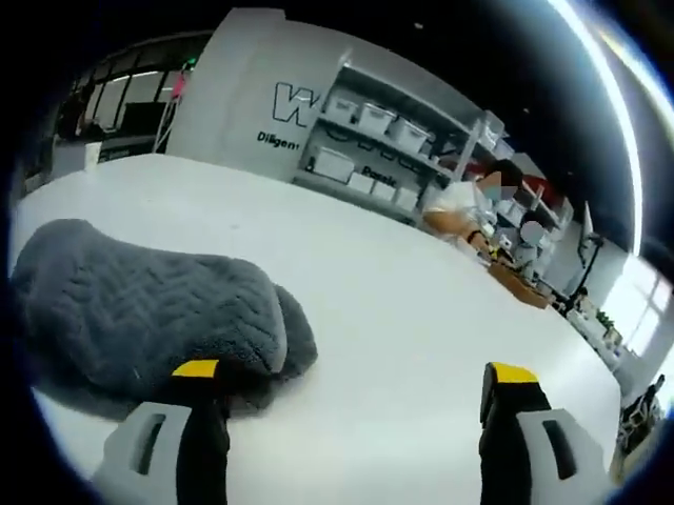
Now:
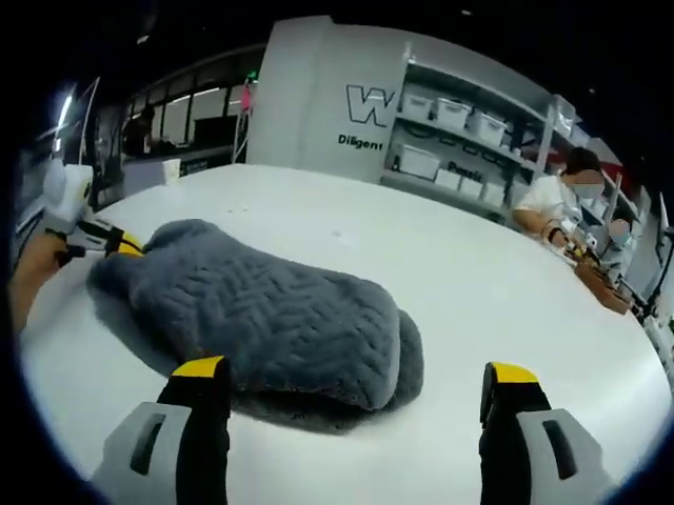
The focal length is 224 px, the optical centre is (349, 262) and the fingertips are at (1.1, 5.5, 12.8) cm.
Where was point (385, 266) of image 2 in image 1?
[278, 259]
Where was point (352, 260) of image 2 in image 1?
[244, 252]
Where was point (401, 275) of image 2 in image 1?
[294, 268]
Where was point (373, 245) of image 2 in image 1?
[268, 238]
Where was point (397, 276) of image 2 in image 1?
[290, 269]
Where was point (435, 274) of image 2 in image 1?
[332, 267]
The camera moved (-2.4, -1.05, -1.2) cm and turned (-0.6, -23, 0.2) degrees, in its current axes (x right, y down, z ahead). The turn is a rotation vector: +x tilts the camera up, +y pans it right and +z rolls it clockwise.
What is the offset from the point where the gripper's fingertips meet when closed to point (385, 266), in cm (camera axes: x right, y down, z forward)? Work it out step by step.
Same point in image 1: (278, 259)
Lens distortion: too large to triangulate
Depth ≈ 32.8 cm
Right of the camera ≈ 5.4 cm
Down from the camera ≈ 0.7 cm
Offset = (right, down, depth) − fingertips = (5.4, 0.7, 32.8) − (1.1, 5.5, 12.8) = (4.3, -4.8, 20.0) cm
Between the fingers? no
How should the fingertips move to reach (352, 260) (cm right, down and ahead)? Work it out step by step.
Same point in image 1: (244, 252)
Lens distortion: too large to triangulate
Depth ≈ 32.4 cm
Right of the camera = (x − centre x) × depth / focal length = (352 − 349) × 32.4 / 224 = 0.4 cm
Down from the camera = (y − centre y) × depth / focal length = (260 − 262) × 32.4 / 224 = -0.3 cm
Offset = (right, down, depth) − fingertips = (0.4, -0.3, 32.4) − (1.1, 5.5, 12.8) = (-0.7, -5.8, 19.6) cm
Between the fingers? no
